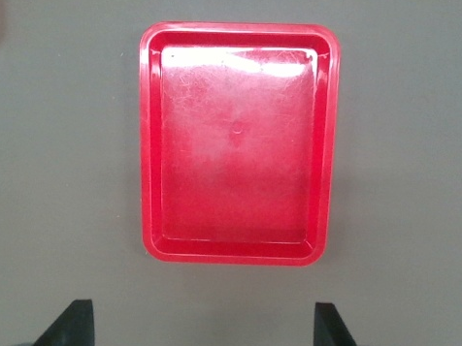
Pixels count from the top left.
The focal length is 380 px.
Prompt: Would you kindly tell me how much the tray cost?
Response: I'm sorry, but the photo doesn't show what the tray cost, so I can't tell.

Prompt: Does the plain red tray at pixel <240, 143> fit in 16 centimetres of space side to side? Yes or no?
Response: No.

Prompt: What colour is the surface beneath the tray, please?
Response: It is grey.

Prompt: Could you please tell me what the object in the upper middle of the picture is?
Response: It is an empty, shallow rectangular tray with rounded corners.

